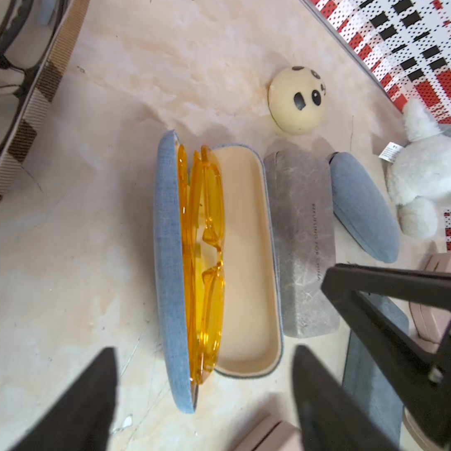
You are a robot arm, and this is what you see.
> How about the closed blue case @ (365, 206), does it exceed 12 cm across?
Nope
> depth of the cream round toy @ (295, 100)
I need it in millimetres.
About 279 mm from the camera.
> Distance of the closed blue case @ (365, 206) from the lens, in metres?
0.321 m, roughly.
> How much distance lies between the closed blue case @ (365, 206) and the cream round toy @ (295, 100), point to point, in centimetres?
Straight line: 14.4 cm.
